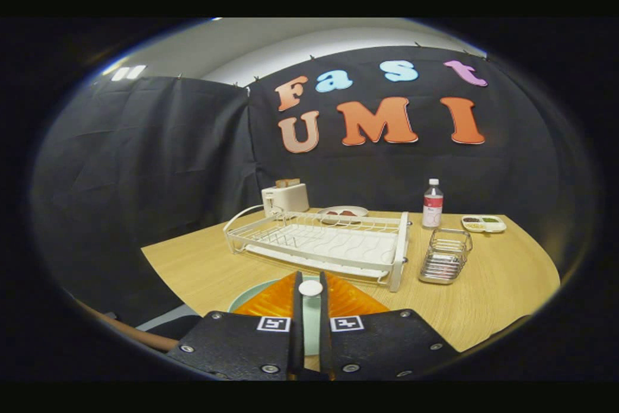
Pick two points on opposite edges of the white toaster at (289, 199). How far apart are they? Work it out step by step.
Physical span ~ 18.7 cm
Endpoints: (263, 202), (307, 197)
Span in the image = sqrt((307 - 263)**2 + (202 - 197)**2) = 44 px
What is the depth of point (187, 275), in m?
0.371
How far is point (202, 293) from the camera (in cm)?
30.6
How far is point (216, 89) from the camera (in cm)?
99.5
